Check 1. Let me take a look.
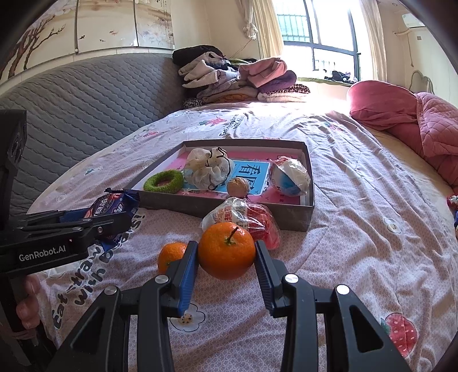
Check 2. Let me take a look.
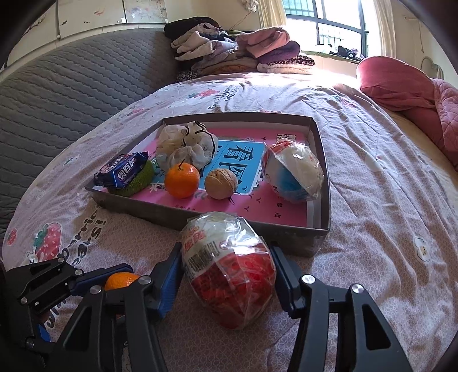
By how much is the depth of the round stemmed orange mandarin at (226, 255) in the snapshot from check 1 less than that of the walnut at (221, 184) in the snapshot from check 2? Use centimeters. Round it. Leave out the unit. 6
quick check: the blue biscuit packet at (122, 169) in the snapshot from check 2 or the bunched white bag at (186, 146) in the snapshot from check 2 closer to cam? blue biscuit packet
